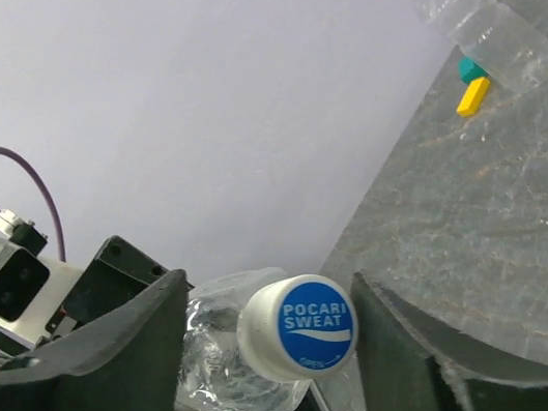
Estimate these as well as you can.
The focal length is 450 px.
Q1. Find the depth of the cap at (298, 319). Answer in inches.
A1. I'd say 4.8 inches.

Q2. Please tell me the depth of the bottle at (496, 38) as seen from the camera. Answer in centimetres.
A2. Close to 47.5 centimetres.

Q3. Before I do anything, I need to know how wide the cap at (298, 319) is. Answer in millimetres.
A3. About 35 millimetres, judging by the image.

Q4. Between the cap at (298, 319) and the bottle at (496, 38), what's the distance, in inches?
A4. 18.8 inches or so.

